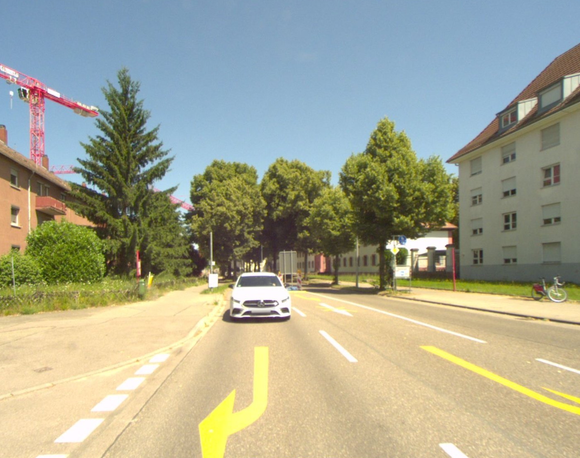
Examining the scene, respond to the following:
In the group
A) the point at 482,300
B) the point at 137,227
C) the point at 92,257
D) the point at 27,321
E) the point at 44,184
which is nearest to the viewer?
the point at 27,321

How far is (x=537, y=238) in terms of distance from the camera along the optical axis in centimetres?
2957

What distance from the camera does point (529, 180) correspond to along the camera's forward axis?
30.7 m

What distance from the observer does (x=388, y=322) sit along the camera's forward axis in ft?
38.7

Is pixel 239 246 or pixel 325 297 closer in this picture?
pixel 325 297

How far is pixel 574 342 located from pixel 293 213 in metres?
42.7

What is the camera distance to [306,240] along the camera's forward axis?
4507 cm

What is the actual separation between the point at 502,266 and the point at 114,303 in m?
30.2

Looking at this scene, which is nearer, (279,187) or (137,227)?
(137,227)

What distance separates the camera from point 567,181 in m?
27.6

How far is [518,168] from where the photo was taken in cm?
3184

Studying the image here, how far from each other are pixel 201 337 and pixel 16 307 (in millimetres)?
7884

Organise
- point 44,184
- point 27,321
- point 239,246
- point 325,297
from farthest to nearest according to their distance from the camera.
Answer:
point 239,246, point 44,184, point 325,297, point 27,321

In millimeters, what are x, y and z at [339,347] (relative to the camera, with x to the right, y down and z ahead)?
(987, 2448, 7676)

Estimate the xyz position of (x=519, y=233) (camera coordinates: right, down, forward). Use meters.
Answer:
(17.40, 0.52, 31.24)

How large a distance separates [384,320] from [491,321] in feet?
11.6

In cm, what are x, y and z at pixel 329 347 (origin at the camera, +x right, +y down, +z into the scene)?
(77, 244, 765)

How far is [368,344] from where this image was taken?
7.93m

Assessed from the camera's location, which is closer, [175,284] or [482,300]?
[482,300]

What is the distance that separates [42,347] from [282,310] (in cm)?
613

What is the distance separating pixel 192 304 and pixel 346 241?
64.6 feet

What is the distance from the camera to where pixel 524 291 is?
2066 centimetres

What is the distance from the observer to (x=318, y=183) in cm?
4397
